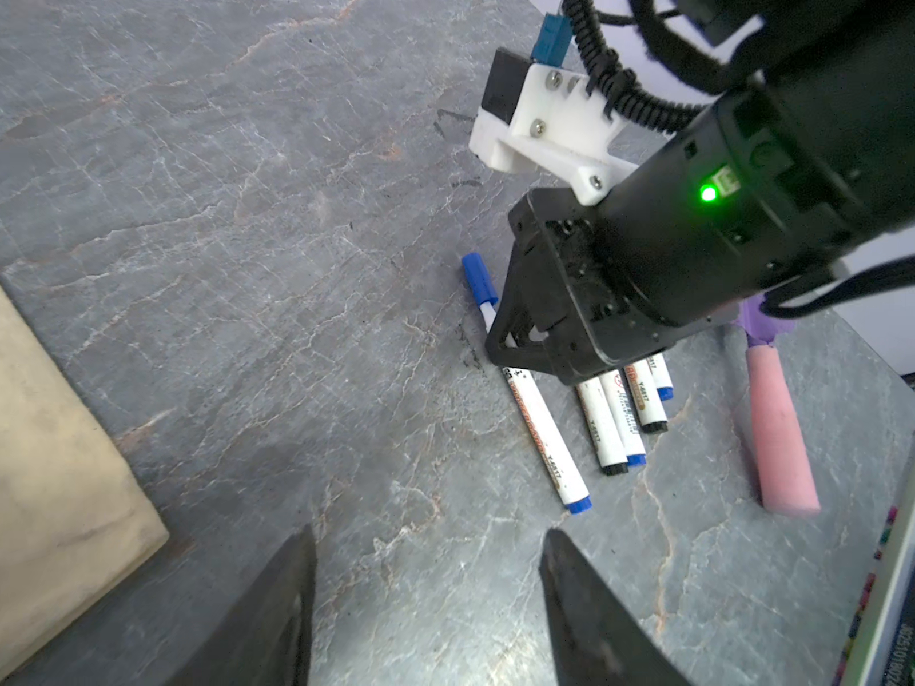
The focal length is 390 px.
- I need the approach-axis distance from the fingertips to the slim white marker pen at (547,439). No need to be exact. Tell me briefly.
- Around 11cm to go.
- does the pink-handled purple trowel at (779,427) fall within 20cm of gripper tips
(yes/no)
- no
- How far should the hand move laterally to line up with the slim white marker pen at (547,439)? No need to be exact. Tell me briefly.
- Close to 7cm to the right.
